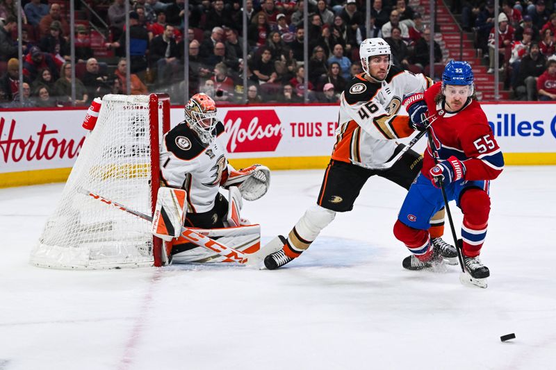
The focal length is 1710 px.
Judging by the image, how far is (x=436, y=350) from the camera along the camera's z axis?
227 inches

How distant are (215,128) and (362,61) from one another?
881mm

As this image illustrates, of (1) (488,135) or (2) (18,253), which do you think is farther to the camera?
(2) (18,253)

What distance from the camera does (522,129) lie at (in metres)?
18.8

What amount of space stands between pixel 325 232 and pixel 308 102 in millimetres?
8168

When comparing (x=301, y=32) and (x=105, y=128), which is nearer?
(x=105, y=128)

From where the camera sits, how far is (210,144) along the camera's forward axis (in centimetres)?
847

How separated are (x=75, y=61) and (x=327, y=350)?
1150 cm

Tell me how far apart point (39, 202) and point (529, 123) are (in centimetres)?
701

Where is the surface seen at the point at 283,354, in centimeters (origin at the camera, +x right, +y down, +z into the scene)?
(2, 57, 568)

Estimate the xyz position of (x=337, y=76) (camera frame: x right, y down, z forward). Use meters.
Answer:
(0.66, -1.21, 18.97)

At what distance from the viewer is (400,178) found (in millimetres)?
8500

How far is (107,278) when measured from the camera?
8031 millimetres

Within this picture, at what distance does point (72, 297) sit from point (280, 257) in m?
1.44

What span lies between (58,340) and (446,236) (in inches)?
178

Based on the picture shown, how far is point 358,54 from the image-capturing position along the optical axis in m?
19.2

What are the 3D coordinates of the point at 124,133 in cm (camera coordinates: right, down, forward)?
(-81, -27, 894)

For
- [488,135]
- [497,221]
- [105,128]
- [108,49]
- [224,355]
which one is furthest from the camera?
[108,49]

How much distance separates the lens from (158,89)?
17.8 m

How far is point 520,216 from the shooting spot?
1182 centimetres

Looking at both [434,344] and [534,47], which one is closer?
[434,344]

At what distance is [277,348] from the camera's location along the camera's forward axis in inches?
229

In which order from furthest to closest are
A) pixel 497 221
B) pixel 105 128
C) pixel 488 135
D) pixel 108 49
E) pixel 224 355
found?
1. pixel 108 49
2. pixel 497 221
3. pixel 105 128
4. pixel 488 135
5. pixel 224 355
